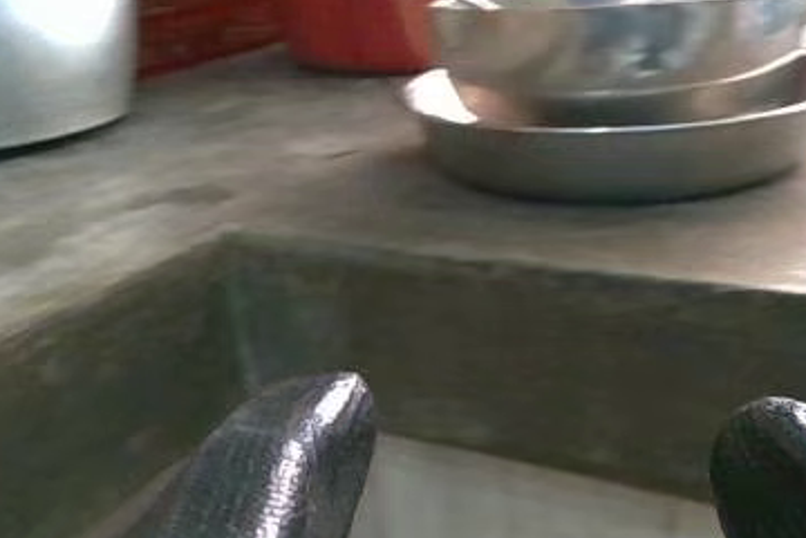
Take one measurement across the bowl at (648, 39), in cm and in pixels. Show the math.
Actual size: about 13.3 cm
Edge pixels: (442, 67), (803, 19)
Size in the image = sqrt((803 - 442)^2 + (67 - 19)^2) = 364 px
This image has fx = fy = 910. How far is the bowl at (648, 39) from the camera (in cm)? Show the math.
Depth = focal length * actual size / size in the image = 910 * 13.3 / 364 = 33.2 cm
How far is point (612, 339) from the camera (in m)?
0.28
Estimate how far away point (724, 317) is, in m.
0.26
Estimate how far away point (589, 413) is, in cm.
29.5
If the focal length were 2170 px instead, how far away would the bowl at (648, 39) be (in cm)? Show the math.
Depth = focal length * actual size / size in the image = 2170 * 13.3 / 364 = 79.3 cm
